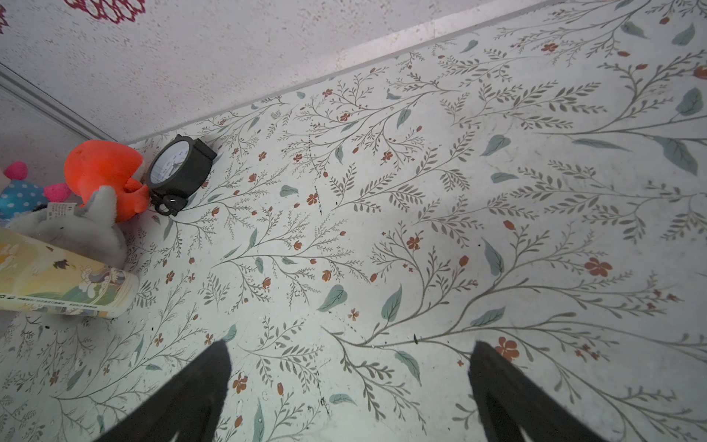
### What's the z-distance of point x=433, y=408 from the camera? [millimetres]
191 mm

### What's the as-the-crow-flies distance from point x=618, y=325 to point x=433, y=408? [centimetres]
13.9 cm

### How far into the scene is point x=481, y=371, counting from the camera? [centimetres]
9.0 cm

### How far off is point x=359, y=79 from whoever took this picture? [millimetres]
400 mm

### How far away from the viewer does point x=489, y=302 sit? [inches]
8.2 in

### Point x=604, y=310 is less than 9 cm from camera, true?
nope

